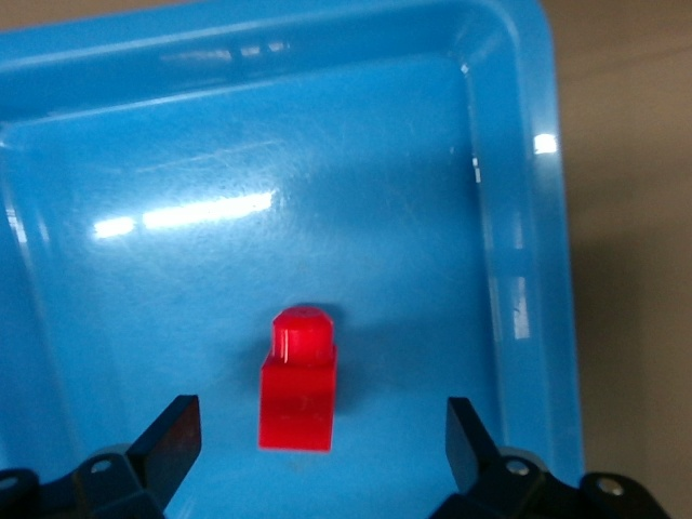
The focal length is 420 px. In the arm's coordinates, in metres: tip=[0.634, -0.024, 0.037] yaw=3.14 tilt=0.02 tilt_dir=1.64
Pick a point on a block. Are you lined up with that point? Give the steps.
Block: at (298, 380)
Spot straight below the gripper: (324, 410)
Error right in the picture ≈ -0.010 m
Error up in the picture ≈ 0.013 m
Picture right, in the arm's axes = (cos(yaw), sin(yaw)) = (cos(3.14), sin(3.14)) = (-1.000, 0.002)
Picture up, in the arm's axes = (-sin(yaw), cos(yaw)) = (-0.002, -1.000)
Move = error right × picture right + error up × picture up = -0.010 × (-1.000, 0.002) + 0.013 × (-0.002, -1.000) = (0.010, -0.013) m
Target = tip + move = (0.634, -0.024) + (0.010, -0.013) = (0.644, -0.037) m
Length of the move = √(0.010² + (-0.013)²) = 0.016 m
Lined up (within 0.02 m)? 0.016 < 0.02, so yes
